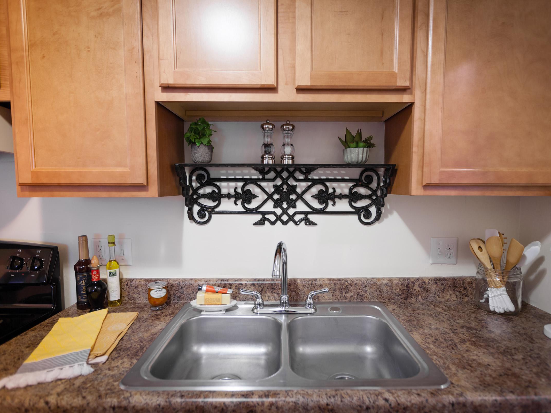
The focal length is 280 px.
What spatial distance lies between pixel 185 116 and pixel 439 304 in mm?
1359

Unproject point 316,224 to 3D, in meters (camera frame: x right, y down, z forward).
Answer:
(0.19, 0.08, 1.27)

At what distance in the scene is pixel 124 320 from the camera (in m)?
1.09

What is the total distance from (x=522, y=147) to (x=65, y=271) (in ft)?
6.26

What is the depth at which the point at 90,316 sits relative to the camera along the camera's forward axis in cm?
109

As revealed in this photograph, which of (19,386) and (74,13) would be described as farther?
(74,13)

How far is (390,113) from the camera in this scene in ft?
3.59

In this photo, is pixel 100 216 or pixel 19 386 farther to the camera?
pixel 100 216

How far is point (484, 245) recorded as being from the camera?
1.12m

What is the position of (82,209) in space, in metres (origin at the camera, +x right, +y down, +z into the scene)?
(-0.87, 0.01, 1.32)

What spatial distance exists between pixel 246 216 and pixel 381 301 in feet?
2.35

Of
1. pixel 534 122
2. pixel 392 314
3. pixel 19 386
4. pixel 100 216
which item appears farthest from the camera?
pixel 100 216

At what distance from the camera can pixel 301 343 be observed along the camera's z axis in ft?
3.74

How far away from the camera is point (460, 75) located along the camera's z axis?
894mm

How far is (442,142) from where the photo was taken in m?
0.92

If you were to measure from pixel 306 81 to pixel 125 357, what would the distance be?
1032 millimetres

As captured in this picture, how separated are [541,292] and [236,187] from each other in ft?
4.43

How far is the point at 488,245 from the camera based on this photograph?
1.10m

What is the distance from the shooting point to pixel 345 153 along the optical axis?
114 centimetres

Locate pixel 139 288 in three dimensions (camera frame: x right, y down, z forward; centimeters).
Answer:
(-60, 36, 128)

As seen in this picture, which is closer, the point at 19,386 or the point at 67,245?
the point at 19,386

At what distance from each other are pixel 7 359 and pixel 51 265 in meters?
0.47

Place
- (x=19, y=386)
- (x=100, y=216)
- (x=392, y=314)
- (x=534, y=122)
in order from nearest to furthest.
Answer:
(x=19, y=386) → (x=534, y=122) → (x=392, y=314) → (x=100, y=216)
